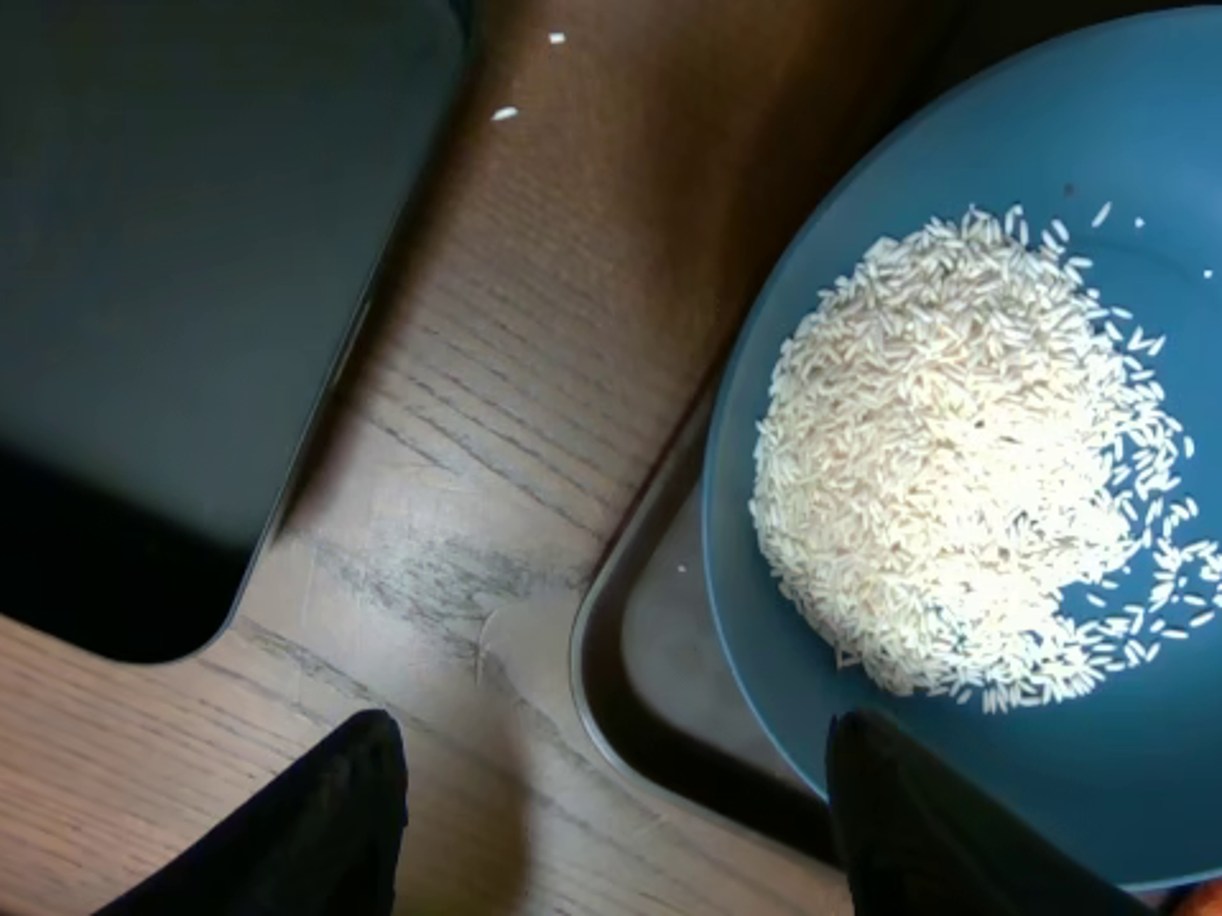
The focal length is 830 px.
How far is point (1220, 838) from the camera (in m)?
0.21
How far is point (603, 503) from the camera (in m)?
0.23
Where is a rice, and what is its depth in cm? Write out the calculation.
Pixel: (960, 417)
Edges: (782, 586), (1128, 380)
Span in the image = √((1128 - 782)² + (586 - 380)²) = 403 px
Real span ≈ 10.7 cm
Distance = focal length × real span / span in the image = 830 × 10.7 / 403 = 22.0 cm
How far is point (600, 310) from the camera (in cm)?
22.0
